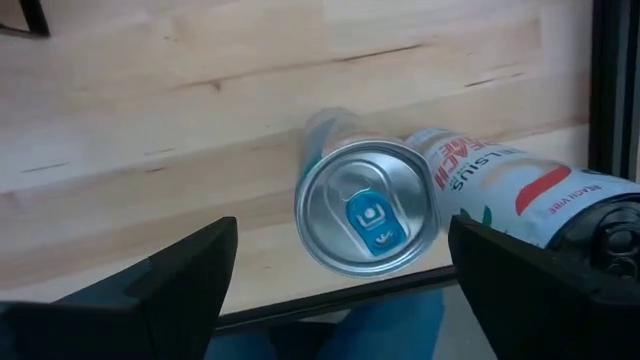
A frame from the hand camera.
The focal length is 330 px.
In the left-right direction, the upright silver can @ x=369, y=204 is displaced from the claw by eight millimetres to the right.
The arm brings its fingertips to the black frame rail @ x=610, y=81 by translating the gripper one hundred ninety-nine millimetres to the right, forty-one millimetres up and one hundred forty-seven millimetres forward.
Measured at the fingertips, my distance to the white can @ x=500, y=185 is seventy-five millimetres.
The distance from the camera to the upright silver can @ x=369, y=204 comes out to one hundred eighteen millimetres.
